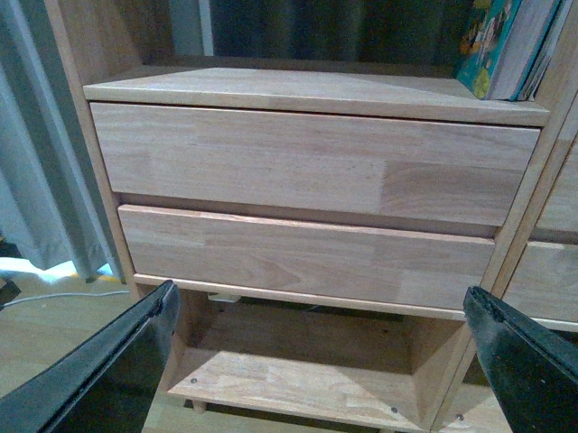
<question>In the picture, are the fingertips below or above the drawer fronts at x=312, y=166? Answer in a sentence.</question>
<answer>In the picture, the fingertips are below the drawer fronts at x=312, y=166.</answer>
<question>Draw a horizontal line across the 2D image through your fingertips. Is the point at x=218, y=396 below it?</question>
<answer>Yes.</answer>
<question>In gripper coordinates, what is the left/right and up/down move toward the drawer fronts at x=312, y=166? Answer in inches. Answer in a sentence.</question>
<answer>You'd move 0.8 inches right and 3.9 inches down.</answer>
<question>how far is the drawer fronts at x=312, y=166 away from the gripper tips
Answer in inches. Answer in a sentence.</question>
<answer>I estimate 14.4 inches.</answer>
